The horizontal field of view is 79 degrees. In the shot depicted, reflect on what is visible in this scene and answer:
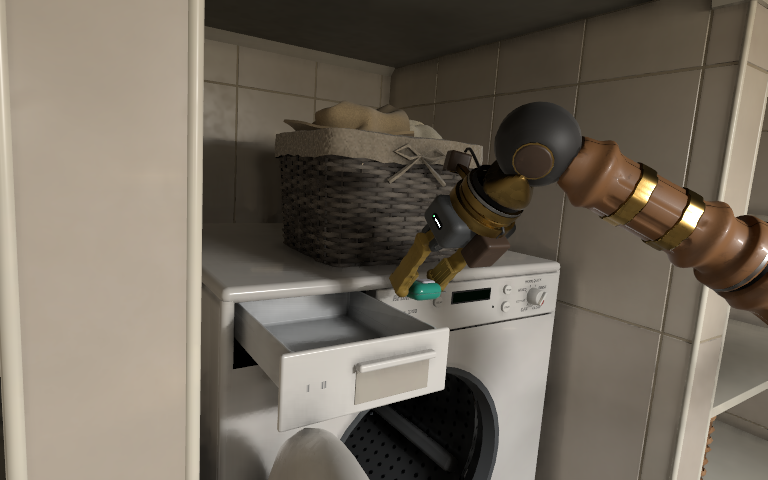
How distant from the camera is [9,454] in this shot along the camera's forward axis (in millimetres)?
245

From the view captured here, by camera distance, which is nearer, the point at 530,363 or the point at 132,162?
the point at 132,162

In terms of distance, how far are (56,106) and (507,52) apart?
92.7cm

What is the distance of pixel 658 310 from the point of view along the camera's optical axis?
2.438ft

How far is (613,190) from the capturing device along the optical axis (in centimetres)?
38.0

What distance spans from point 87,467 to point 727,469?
1404 millimetres

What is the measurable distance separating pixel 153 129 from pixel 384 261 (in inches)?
18.58

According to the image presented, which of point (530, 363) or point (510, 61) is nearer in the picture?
point (530, 363)

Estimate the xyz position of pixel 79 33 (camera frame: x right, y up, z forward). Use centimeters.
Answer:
(-15.3, 10.4, 23.4)

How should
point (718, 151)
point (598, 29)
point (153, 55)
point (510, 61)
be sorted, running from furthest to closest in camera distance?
point (510, 61) → point (598, 29) → point (718, 151) → point (153, 55)

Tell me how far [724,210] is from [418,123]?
484 millimetres

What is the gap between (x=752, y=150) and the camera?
0.701m

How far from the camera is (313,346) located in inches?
21.27

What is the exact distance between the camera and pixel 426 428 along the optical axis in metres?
1.021

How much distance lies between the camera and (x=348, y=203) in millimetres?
658

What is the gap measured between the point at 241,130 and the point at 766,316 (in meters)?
1.062

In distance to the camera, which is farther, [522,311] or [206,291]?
[522,311]

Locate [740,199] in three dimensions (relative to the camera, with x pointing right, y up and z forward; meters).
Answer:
(0.539, 0.061, 0.704)

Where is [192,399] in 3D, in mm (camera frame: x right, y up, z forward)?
(-120, -100, 292)

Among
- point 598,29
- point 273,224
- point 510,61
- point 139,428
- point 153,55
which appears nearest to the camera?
point 153,55

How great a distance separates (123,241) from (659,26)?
0.819 metres

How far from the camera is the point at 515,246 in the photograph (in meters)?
0.982

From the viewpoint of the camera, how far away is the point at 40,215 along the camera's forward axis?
0.778ft
